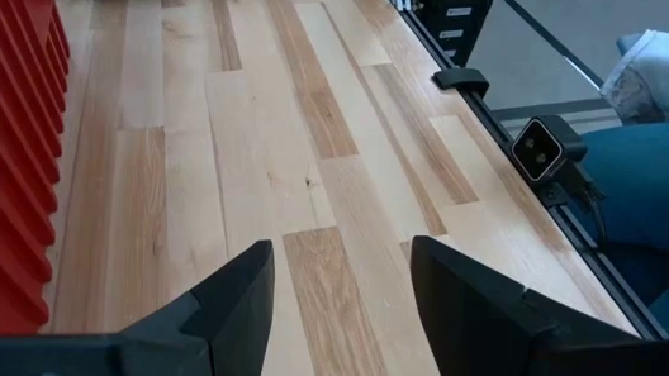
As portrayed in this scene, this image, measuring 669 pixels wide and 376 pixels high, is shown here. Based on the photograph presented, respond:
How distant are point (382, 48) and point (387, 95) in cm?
9.5

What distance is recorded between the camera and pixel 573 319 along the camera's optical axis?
0.066m

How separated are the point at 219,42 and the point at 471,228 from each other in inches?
14.38

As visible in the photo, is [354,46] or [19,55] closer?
[19,55]

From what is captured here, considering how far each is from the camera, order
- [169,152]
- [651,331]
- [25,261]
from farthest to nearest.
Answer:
[169,152], [651,331], [25,261]

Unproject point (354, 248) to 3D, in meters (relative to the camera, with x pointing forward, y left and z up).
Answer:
(0.333, -0.015, -0.049)

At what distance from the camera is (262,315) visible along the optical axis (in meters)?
0.088

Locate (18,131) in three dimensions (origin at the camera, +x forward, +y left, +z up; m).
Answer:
(0.234, 0.191, 0.034)

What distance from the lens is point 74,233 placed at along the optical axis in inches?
12.32

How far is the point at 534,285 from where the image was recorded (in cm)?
33.0

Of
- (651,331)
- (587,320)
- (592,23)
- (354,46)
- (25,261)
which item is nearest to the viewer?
(587,320)

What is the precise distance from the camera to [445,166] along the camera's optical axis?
40.3 cm

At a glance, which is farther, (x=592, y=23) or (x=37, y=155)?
(x=592, y=23)

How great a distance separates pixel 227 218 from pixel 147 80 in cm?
21.3

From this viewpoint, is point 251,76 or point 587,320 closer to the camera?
point 587,320

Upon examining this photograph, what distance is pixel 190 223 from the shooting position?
331mm

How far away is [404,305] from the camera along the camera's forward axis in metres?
0.307

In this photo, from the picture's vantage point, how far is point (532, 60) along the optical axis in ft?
7.386

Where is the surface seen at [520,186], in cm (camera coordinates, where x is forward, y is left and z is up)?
(39.5, -17.4, 0.1)

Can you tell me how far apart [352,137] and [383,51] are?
16.5cm

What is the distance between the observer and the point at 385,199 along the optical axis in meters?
0.370

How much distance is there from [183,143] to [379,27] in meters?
0.321

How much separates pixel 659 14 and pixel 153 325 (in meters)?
3.543
